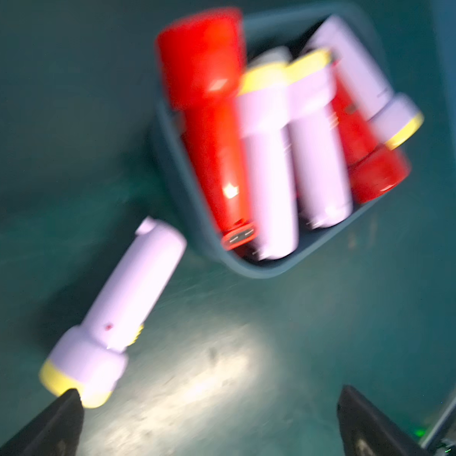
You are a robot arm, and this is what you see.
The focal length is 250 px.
Question: Please check if the fingers are aligned to the lilac flashlight at [321, 174] within 50mm. (yes/no)
Answer: no

Question: For the gripper to line up with the red flashlight at [200, 45], what vertical move in the tool frame is needed in millimeters?
Answer: up by 113mm

Question: L/R offset to the red flashlight at [200, 45] from the tips in millimeters?
Answer: left by 5mm

Question: How far is it, along the gripper's heading, from the fingertips to the red flashlight at [200, 45] in millimeters?
Answer: around 99mm

Question: how far ahead of the gripper tips is the lilac flashlight at [321, 174] along its axis
Answer in millimeters.
Answer: around 143mm

